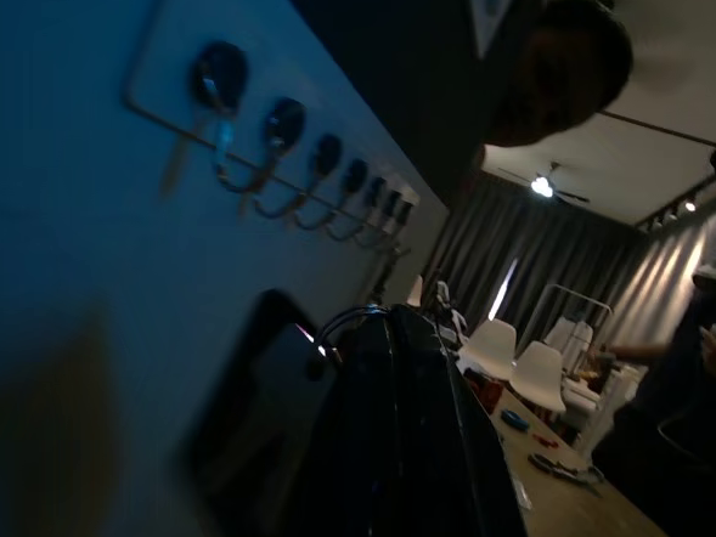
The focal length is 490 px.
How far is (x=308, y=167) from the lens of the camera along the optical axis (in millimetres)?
214

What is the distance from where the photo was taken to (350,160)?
0.251 m

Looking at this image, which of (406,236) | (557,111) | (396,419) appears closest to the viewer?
(396,419)

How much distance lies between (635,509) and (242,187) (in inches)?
39.21

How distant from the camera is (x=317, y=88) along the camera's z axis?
19.5 centimetres

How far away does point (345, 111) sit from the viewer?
226 mm

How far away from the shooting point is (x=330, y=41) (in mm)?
193

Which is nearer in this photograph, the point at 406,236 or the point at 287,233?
the point at 287,233

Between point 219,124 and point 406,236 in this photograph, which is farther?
point 406,236

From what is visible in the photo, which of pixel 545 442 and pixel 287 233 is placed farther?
pixel 545 442

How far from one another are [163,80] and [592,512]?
93.1 cm

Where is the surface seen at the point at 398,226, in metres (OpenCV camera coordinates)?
(0.032, -0.033, 0.382)

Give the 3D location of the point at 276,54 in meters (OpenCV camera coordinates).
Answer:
(-0.027, -0.072, 0.162)

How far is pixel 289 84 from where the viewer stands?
0.176 m

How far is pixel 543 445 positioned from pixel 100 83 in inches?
41.76

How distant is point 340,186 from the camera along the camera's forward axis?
25.3cm

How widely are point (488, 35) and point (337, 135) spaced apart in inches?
9.05

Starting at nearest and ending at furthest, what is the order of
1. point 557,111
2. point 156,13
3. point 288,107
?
1. point 156,13
2. point 288,107
3. point 557,111

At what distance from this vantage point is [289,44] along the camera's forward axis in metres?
0.168

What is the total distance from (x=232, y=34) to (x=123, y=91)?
0.127ft

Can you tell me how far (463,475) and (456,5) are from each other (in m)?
0.311

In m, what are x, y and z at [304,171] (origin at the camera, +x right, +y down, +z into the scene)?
(-0.023, -0.043, 0.213)

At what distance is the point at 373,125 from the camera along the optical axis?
0.262m
